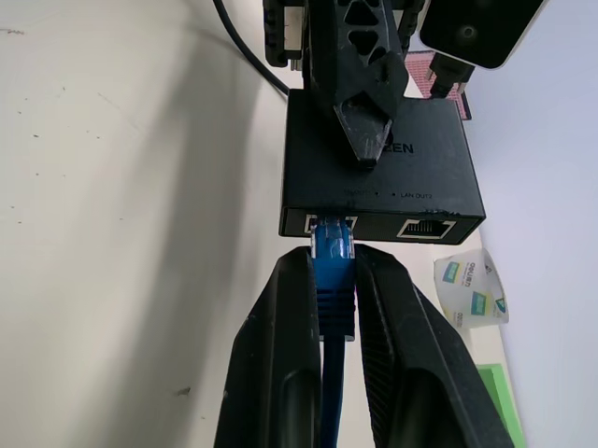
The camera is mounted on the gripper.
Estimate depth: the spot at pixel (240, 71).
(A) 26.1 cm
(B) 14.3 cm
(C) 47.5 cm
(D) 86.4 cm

A

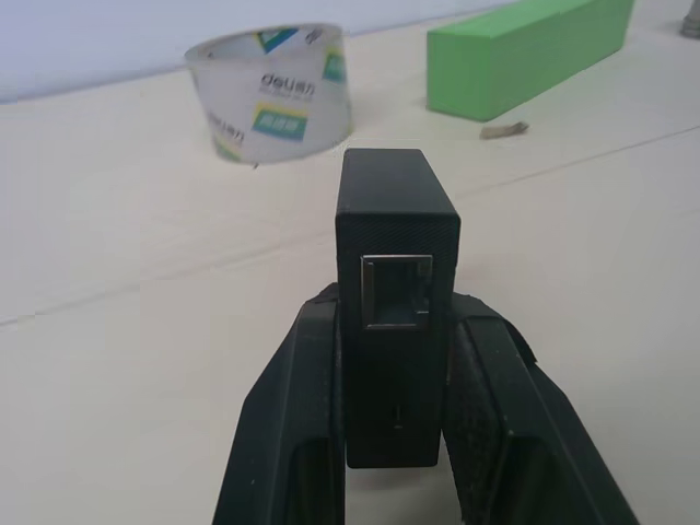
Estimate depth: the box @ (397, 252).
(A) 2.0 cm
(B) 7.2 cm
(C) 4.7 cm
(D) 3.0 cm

B

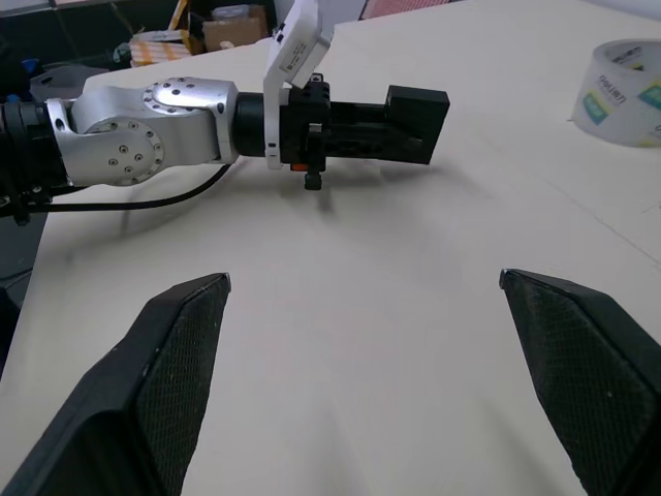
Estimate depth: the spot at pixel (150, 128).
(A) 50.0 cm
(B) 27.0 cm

B

